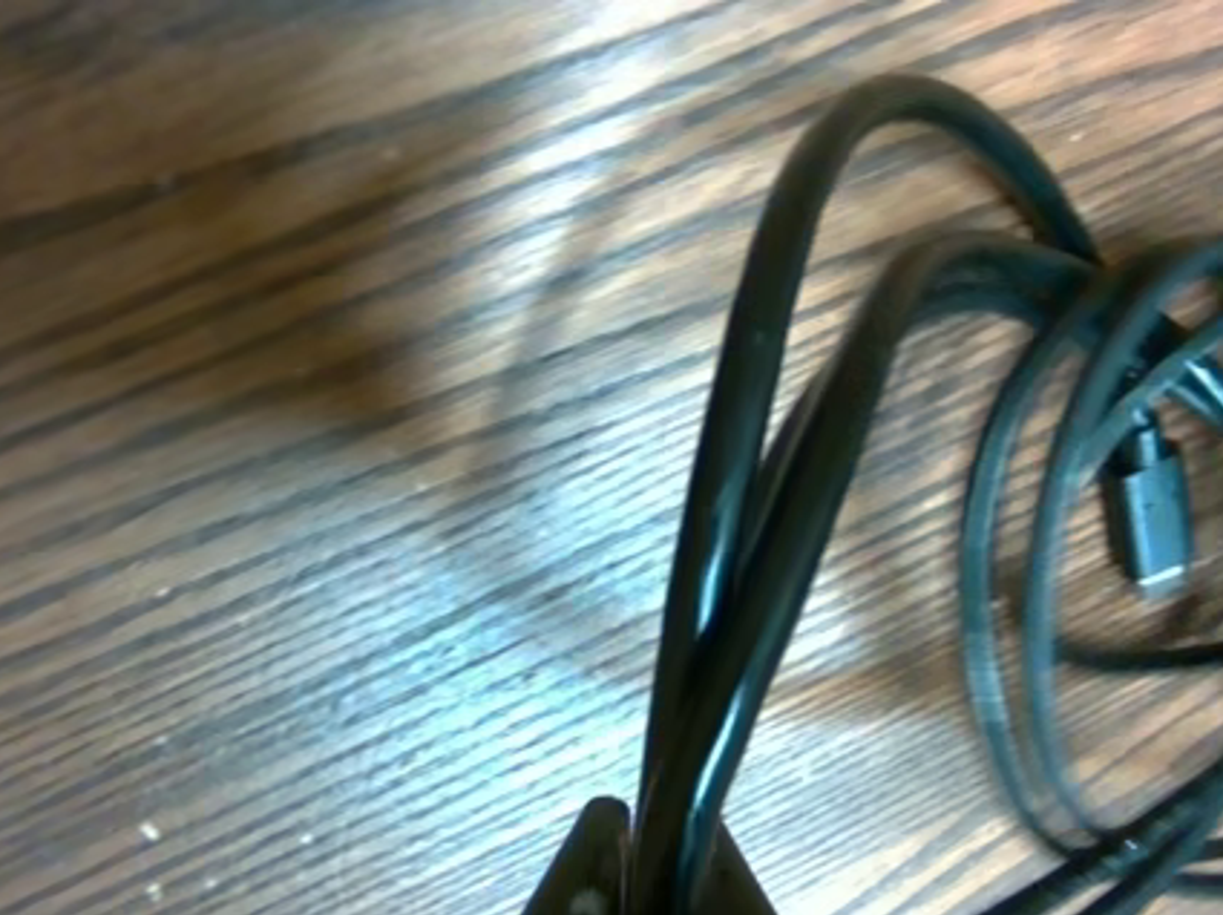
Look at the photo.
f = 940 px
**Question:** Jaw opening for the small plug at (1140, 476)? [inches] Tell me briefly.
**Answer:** The width across the small plug at (1140, 476) works out to 0.5 in.

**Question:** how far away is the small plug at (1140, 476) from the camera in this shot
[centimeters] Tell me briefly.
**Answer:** The small plug at (1140, 476) has a depth from the camera of 14.6 cm.

